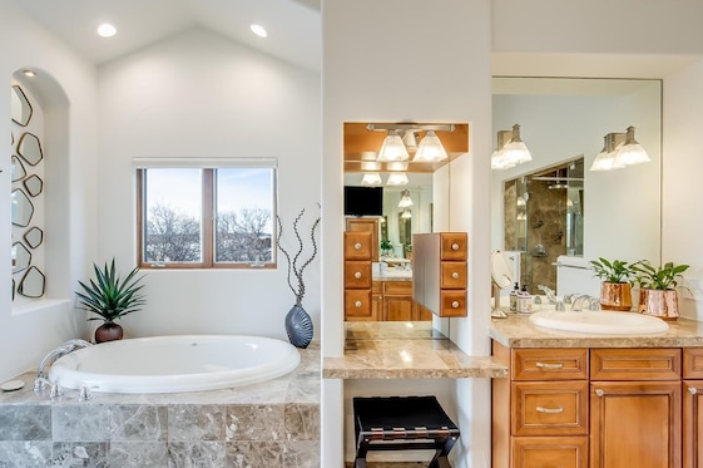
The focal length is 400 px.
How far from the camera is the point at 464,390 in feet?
7.06

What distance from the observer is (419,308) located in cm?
257

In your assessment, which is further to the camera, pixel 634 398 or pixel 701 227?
pixel 701 227

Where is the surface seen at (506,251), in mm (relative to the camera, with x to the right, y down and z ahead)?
(968, 112, 2500)

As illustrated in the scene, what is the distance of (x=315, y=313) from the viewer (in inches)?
133

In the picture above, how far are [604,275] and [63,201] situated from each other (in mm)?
3899

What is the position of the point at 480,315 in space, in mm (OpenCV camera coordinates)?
(667, 424, 2064)

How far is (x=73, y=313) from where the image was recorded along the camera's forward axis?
3.07 meters

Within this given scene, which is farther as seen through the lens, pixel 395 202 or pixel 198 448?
pixel 395 202

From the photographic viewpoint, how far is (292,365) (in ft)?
8.61

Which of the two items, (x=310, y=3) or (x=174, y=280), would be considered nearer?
(x=310, y=3)

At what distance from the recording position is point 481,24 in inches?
81.3

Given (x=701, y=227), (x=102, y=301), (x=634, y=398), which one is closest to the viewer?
(x=634, y=398)

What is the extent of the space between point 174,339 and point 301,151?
73.6 inches

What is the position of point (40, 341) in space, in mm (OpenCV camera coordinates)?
(-2212, 768, 2730)

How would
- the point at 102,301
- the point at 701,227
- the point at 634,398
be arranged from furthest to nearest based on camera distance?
the point at 102,301
the point at 701,227
the point at 634,398

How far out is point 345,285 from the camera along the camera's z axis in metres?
2.04

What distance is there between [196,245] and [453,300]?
238 cm

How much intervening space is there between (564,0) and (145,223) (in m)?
3.44

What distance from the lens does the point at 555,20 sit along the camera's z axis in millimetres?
2171

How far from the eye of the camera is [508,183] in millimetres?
2509

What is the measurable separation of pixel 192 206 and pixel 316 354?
1.71 metres

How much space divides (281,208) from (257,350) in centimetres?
118
